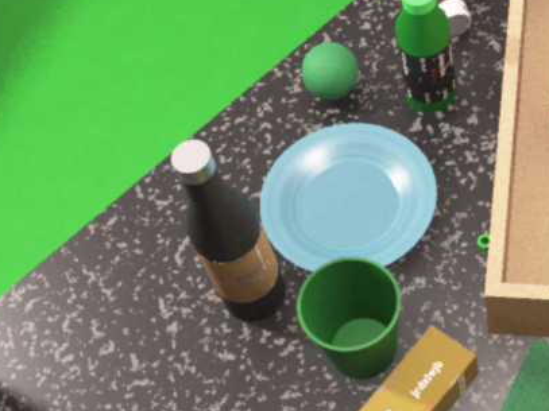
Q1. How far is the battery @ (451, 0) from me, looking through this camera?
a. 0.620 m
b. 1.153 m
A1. b.

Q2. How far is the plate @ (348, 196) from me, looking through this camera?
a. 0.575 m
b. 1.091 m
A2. b.

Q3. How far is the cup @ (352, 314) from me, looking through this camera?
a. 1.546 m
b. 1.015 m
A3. b.

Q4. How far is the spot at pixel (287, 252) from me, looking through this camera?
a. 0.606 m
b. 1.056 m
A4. b.

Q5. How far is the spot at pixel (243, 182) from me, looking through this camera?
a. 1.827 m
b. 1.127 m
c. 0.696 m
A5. b.

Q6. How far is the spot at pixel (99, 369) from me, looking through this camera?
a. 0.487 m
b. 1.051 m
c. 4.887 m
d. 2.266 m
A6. b.

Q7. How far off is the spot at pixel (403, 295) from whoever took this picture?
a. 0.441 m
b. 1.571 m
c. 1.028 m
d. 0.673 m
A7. c.

